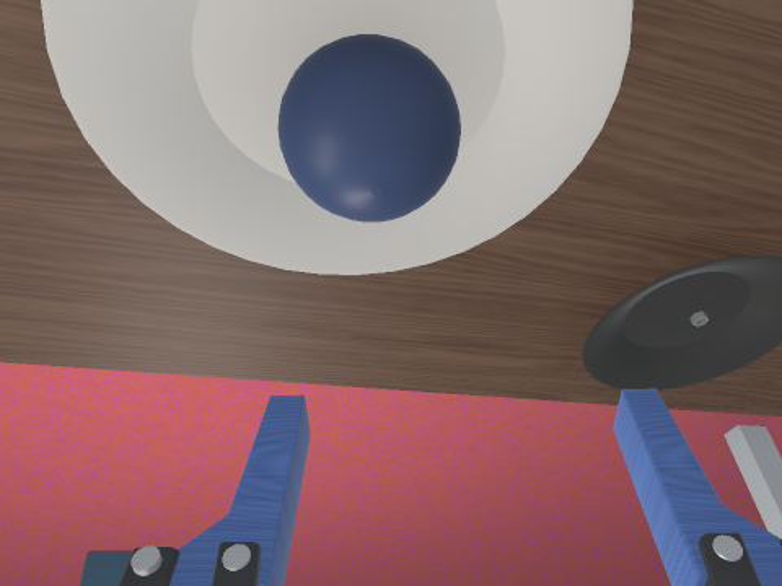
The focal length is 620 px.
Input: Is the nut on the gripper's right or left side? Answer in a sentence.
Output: Relative to the end effector, the nut falls on the right.
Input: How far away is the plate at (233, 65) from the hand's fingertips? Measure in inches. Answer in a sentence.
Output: The distance from the fingertips to the plate at (233, 65) is 7.0in.
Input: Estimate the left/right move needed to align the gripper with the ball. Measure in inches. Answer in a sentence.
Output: Measured sideways from the fingers, the position of the ball is 1.0in to the left.
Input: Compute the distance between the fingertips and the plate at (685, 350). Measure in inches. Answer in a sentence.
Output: The gap from the gripper tips to the plate at (685, 350) is around 14.3in.
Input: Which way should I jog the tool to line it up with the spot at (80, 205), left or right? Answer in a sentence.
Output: Relative to the end effector, the spot at (80, 205) falls on the left.
